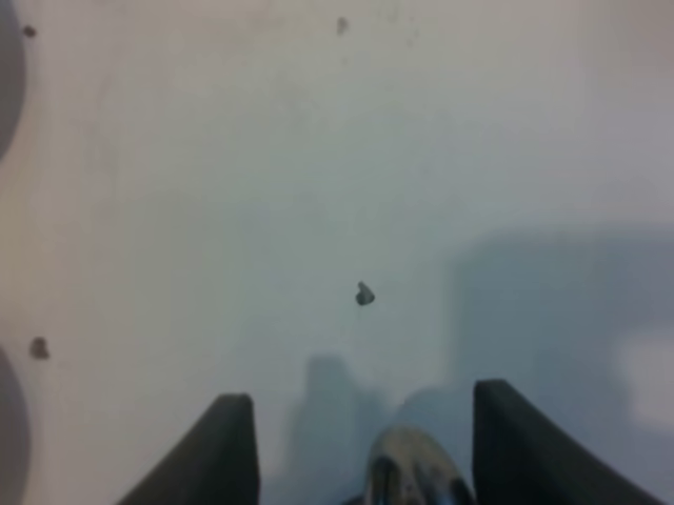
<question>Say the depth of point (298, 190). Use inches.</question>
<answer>It's roughly 7.4in from the lens.</answer>
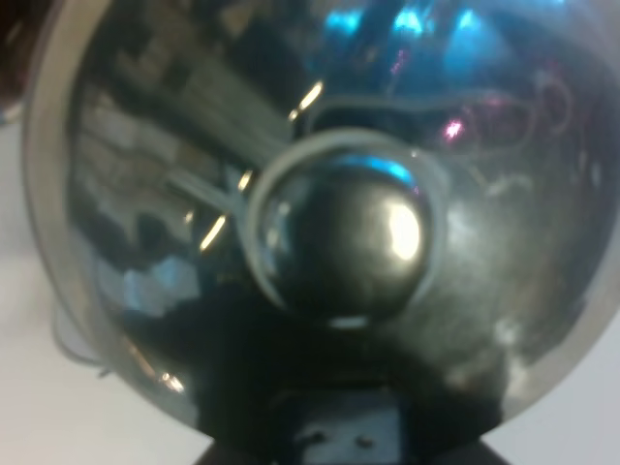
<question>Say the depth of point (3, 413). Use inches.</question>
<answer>It's roughly 10.5in from the lens.</answer>
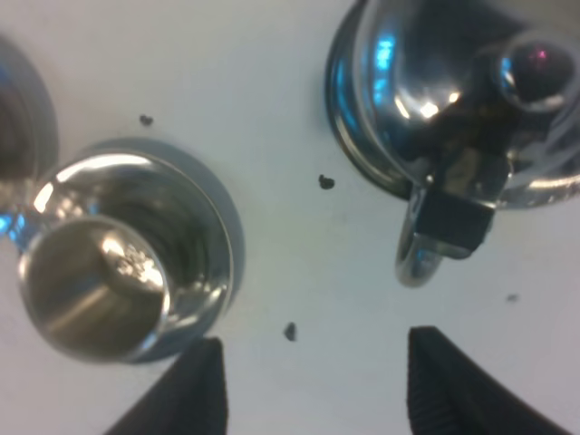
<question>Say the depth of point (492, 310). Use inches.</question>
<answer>It's roughly 9.8in from the lens.</answer>
